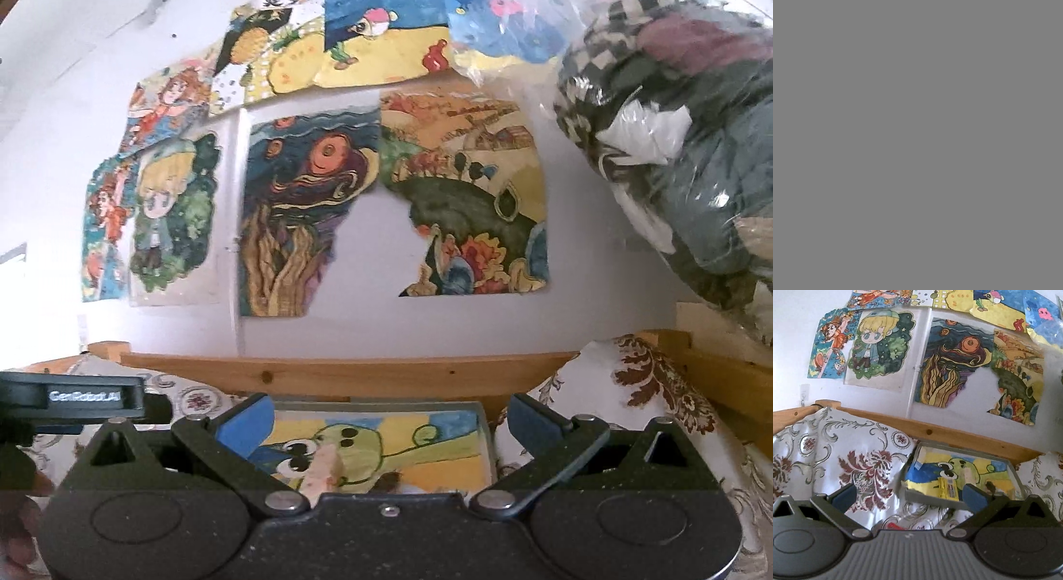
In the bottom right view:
**Question:** Is the surface at (1015, 432) nearer to the point the photo was taken from than the yellow wrapped snack bar at (947, 488)? True or false?
**Answer:** false

**Question:** Is the frog drawing at (971, 472) nearer to the point the photo was taken from than the floral satin cloth at (830, 450)? True or false?
**Answer:** false

**Question:** Is the surface at (929, 526) nearer to the point the photo was taken from than the surface at (920, 381)? True or false?
**Answer:** true

**Question:** Is the surface at (811, 431) nearer to the point the photo was taken from than the surface at (936, 433)? True or false?
**Answer:** true

**Question:** Is the surface at (948, 481) nearer to the point the photo was taken from than the surface at (775, 474)? True or false?
**Answer:** false

**Question:** Next, the distance between the yellow wrapped snack bar at (947, 488) and the floral satin cloth at (830, 450).
**Answer:** 0.308 meters

**Question:** Please estimate how far the frog drawing at (971, 472) lies from the surface at (929, 526).
**Answer:** 0.247 meters

**Question:** Calculate the distance from the surface at (775, 474) to the surface at (1015, 432).
**Answer:** 0.795 meters

